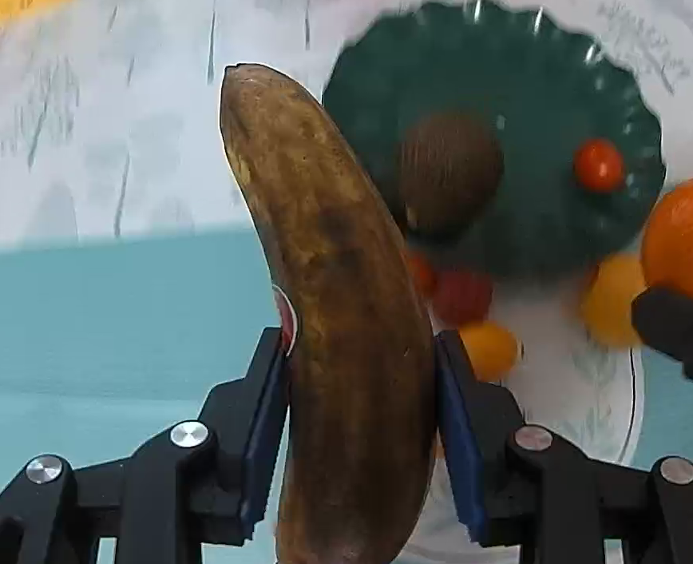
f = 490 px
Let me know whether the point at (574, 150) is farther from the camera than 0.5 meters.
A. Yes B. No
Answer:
B
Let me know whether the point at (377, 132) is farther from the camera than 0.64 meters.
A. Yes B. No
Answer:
B
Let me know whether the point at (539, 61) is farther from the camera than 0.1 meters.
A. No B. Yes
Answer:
B
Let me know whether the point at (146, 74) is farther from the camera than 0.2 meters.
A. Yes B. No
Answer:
A
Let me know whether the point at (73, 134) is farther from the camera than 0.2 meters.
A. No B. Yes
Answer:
B
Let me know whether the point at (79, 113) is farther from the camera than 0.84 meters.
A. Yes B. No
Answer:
B
